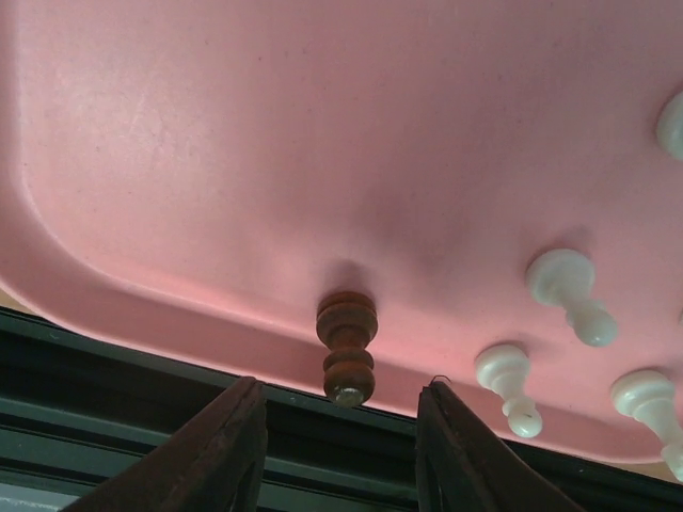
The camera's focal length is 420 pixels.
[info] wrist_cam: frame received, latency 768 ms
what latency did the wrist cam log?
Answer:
it logged a latency of 768 ms.
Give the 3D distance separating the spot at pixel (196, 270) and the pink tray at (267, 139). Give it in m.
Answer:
around 0.040 m
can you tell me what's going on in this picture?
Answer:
a gripper's two dark fingers are pointed at a pink tray holding one brown pawn-like piece and several white ones.
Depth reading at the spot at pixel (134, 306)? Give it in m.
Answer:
around 0.107 m
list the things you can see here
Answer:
there's a pink tray, a brown pawn-like piece, some white pawn-like pieces, two dark gripper fingers and a dark ridged strip along the bottom.
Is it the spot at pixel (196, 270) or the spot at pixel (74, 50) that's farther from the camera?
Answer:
the spot at pixel (196, 270)
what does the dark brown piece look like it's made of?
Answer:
it looks like it's made of wood.
